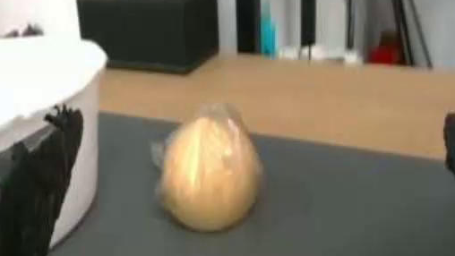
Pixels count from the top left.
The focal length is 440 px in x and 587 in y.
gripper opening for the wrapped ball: 79 mm
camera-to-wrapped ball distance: 321 mm
